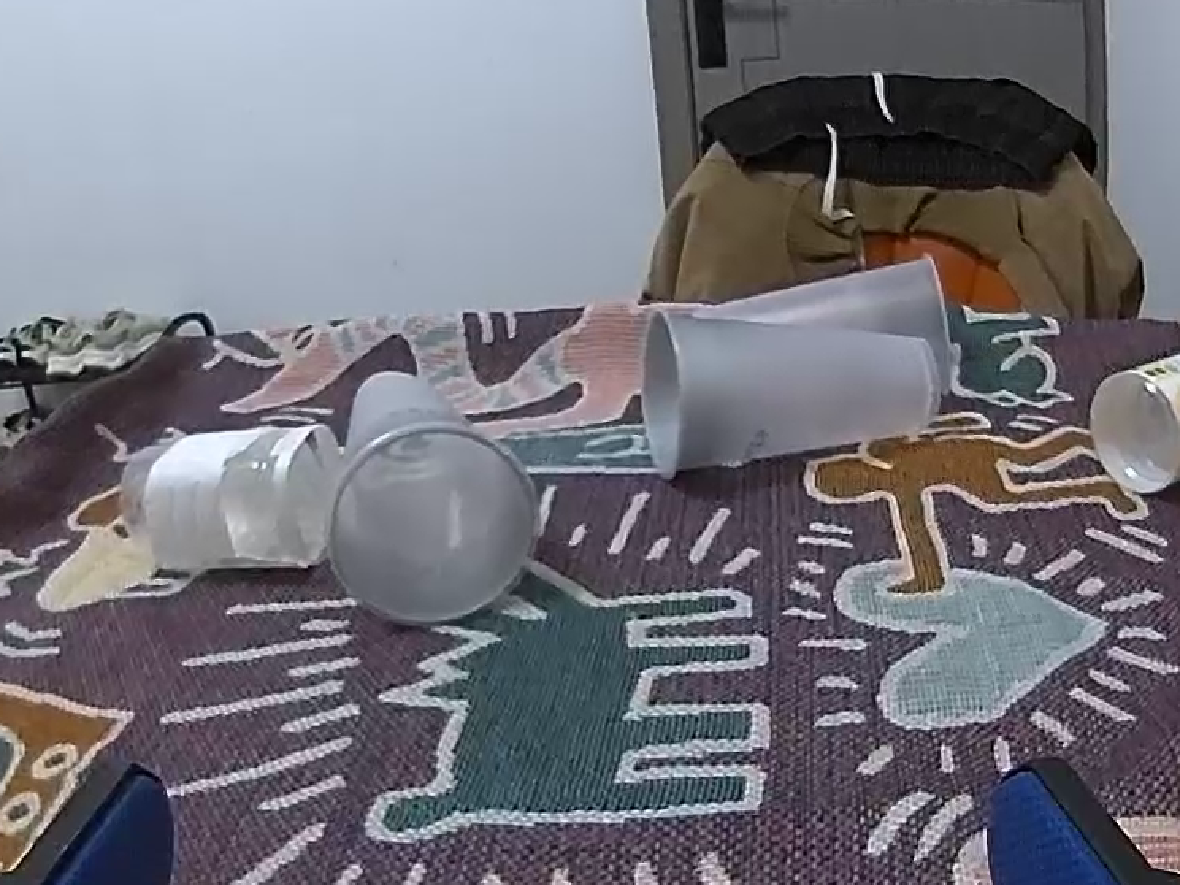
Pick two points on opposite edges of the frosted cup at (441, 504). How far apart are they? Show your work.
Actual span: about 8.1 cm
Edge pixels: (338, 484), (534, 523)
Span in the image = sqrt((534 - 338)^2 + (523 - 484)^2) = 200 px
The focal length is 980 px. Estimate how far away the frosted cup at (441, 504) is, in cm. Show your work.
Distance = focal length * actual span / span in the image = 980 * 8.1 / 200 = 39.7 cm
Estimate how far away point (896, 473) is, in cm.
48.2
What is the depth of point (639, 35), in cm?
169.6
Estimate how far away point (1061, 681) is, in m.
0.32
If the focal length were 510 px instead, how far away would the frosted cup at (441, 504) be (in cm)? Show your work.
Distance = focal length * actual span / span in the image = 510 * 8.1 / 200 = 20.7 cm
